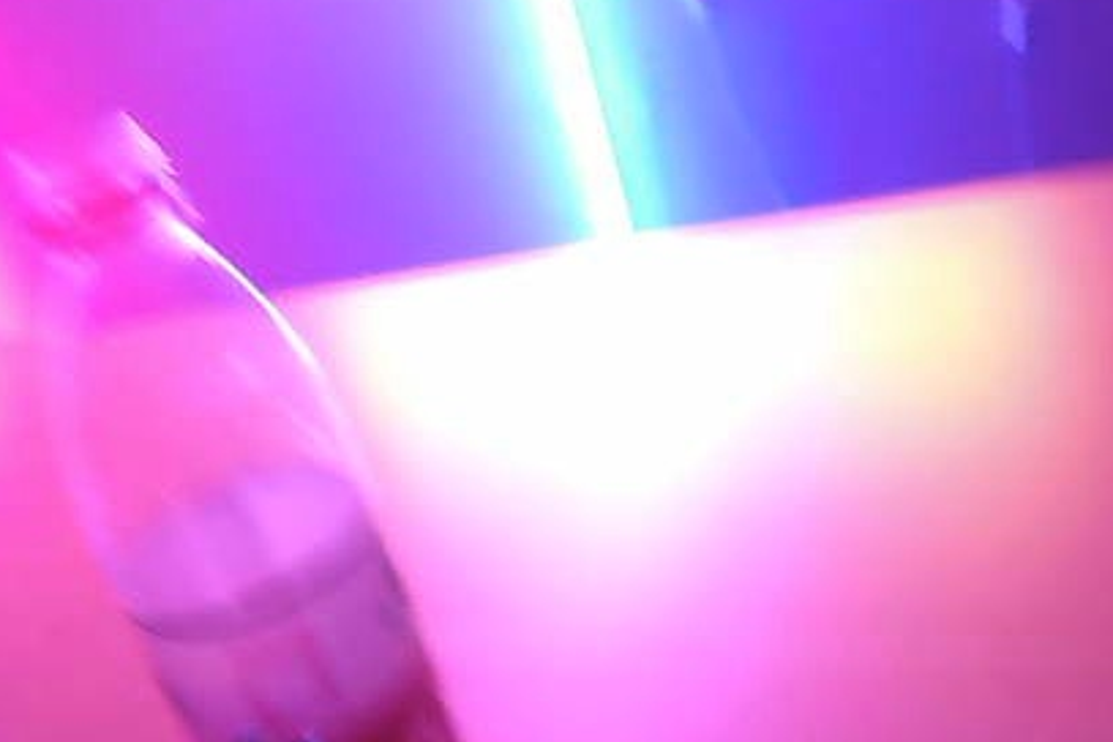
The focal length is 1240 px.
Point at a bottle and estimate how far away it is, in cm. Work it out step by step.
Location: (200, 437)
Opposite edges: (125, 607), (369, 520)
Apparent span = √((369 − 125)² + (607 − 520)²) = 259 px
True span ≈ 5.9 cm
Distance from the camera = focal length × true span / apparent span = 1240 × 5.9 / 259 = 28.2 cm
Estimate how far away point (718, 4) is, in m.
1.81
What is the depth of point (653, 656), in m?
0.42
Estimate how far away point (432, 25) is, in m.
1.95
